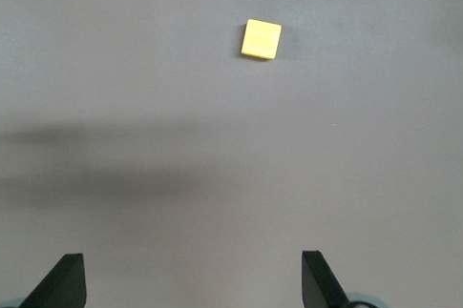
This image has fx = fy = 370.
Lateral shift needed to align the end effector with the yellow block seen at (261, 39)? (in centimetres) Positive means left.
-7.7

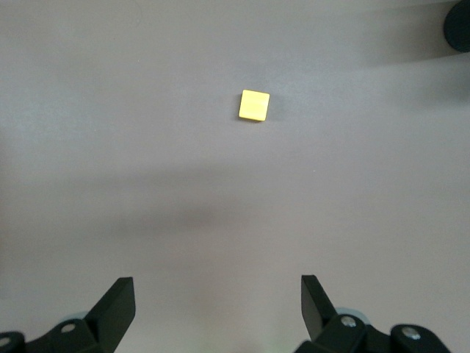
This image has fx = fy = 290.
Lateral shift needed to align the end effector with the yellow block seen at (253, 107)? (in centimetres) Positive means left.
-4.5

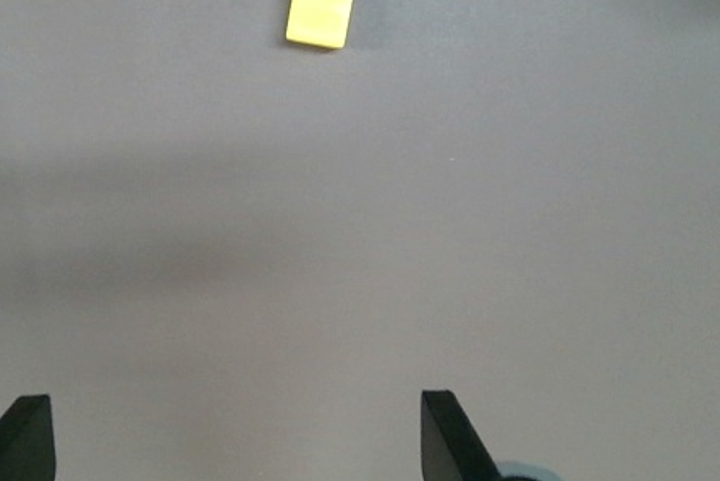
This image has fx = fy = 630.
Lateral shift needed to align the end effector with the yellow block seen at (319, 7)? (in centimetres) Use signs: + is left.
-4.8

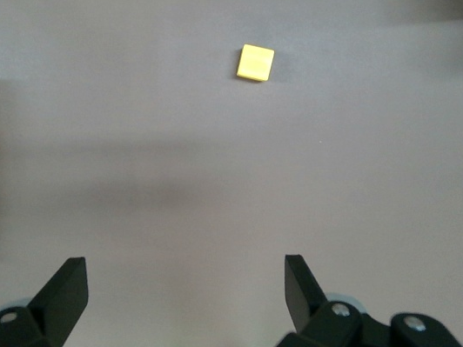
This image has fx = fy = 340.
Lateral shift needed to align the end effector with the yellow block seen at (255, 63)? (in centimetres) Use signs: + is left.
-8.9

